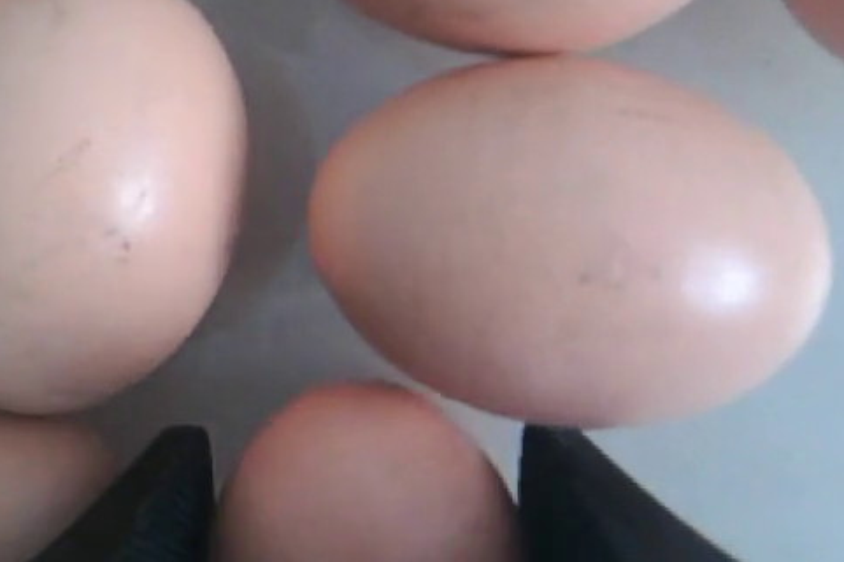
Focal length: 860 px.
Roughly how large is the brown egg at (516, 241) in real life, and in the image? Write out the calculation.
Actual size ≈ 5.7 cm
Edges: (313, 241), (827, 241)
Size in pixels = 827 - 313 = 514 px
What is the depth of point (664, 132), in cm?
9.0
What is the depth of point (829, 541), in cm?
13.4
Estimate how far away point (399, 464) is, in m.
0.099
